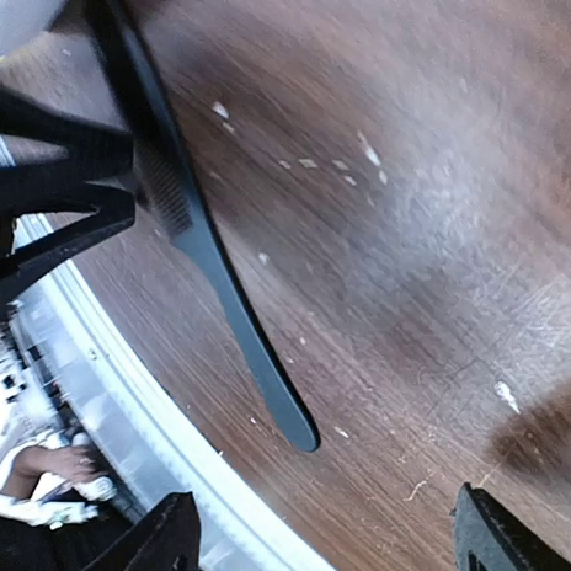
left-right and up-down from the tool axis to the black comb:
51 millimetres left, 61 millimetres up
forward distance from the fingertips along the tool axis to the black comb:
76 millimetres
